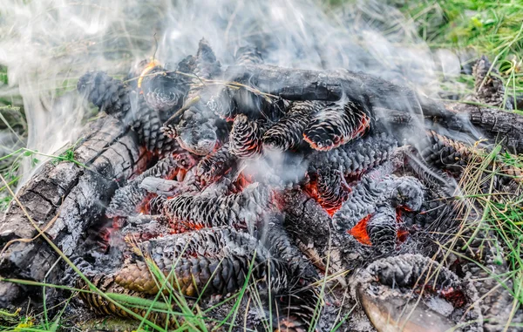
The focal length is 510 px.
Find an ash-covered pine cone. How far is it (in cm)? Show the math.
Position in the image: (205, 264)
Opposite edges: (116, 274), (281, 264)
Size in pixels = √((281 - 116)² + (274 - 264)²) = 165 px
Actual size ≈ 11.5 cm
Depth = focal length · actual size / size in pixels = 510 · 11.5 / 165 = 35.5 cm
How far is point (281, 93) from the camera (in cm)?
43.2
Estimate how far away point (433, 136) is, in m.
0.439
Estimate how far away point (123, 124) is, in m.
0.492
